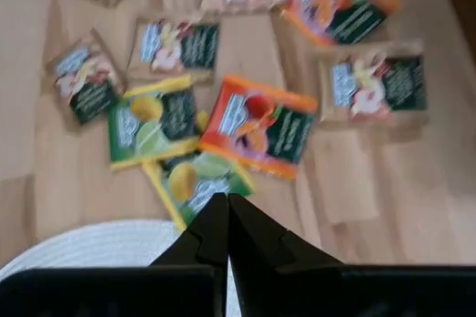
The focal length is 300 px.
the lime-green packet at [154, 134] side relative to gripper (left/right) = left
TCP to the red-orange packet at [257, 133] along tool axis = 12.1 cm
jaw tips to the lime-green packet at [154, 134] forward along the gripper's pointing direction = 13.0 cm
